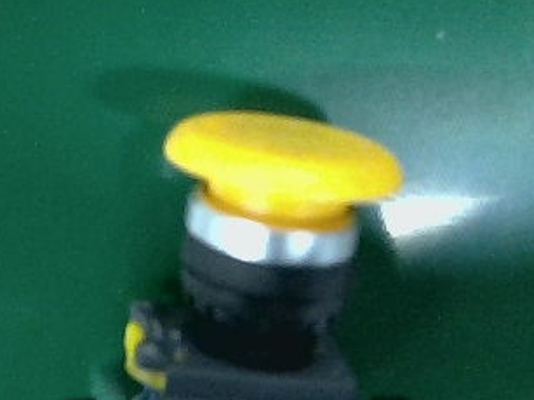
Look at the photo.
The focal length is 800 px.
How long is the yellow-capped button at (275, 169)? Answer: About 39 mm.
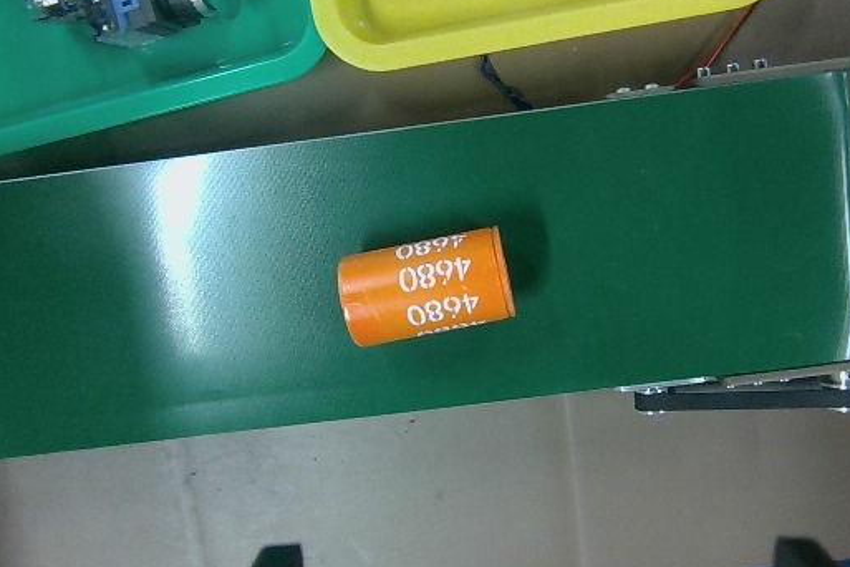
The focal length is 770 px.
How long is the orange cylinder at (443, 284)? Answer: About 81 mm.
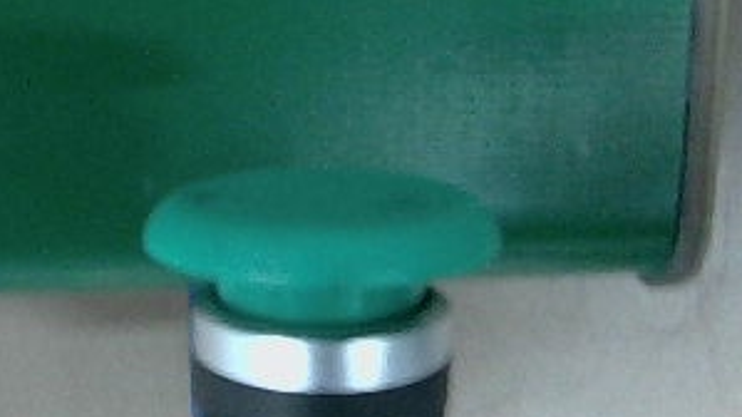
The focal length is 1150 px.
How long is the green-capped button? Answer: About 43 mm.
